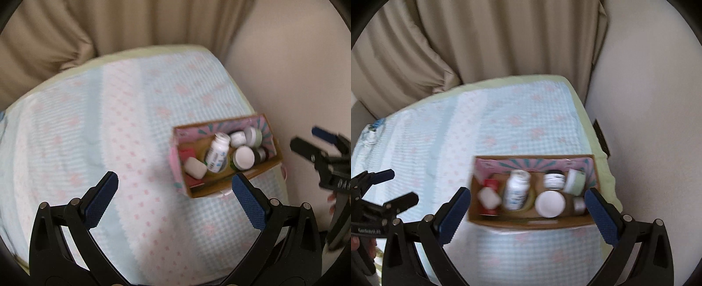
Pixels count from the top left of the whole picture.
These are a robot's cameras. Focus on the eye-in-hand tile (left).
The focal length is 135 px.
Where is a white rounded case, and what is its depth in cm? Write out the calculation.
Position in the image: (195, 168)
Endpoints: (184, 161), (204, 174)
Span in the image = √((204 − 184)² + (174 − 161)²) = 24 px
Real span ≈ 6.0 cm
Distance = focal length × real span ÷ span in the image = 135 × 6.0 ÷ 24 = 33.8 cm
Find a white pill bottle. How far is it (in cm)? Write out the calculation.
Position in the image: (217, 155)
Endpoints: (210, 171), (226, 134)
Span in the image = √((226 − 210)² + (171 − 134)²) = 40 px
Real span ≈ 10.5 cm
Distance = focal length × real span ÷ span in the image = 135 × 10.5 ÷ 40 = 35.4 cm
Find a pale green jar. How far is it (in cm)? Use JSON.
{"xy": [254, 136], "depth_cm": 36.3}
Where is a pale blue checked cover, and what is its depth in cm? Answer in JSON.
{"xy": [109, 132], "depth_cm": 39.3}
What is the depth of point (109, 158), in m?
0.363
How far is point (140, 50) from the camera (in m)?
0.573
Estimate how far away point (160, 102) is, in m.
0.450
